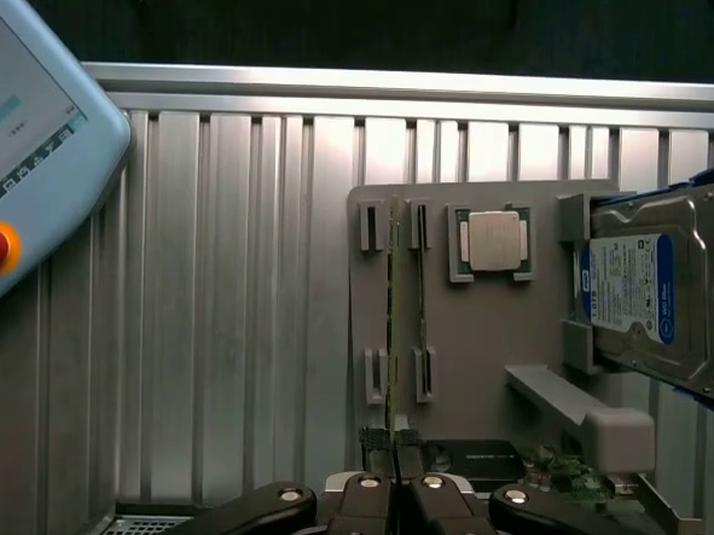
Compared with the silver hard drive at 652,297, is the slatted metal bench at 224,272 farther from the camera? (Y/N) Answer: Y
What's the range from the camera to the point at 535,57 (metres)? Answer: 1.217 m
Find the depth of the square processor chip at 493,239. Answer in metres. Answer: 0.347 m
How far would I have to move to get from the silver hard drive at 652,297 to the slatted metal bench at 224,272 in a straight line (metres)? Answer: 0.289 m
What's the depth of the grey holder at 477,356 in this frame (metres)? Answer: 0.361 m
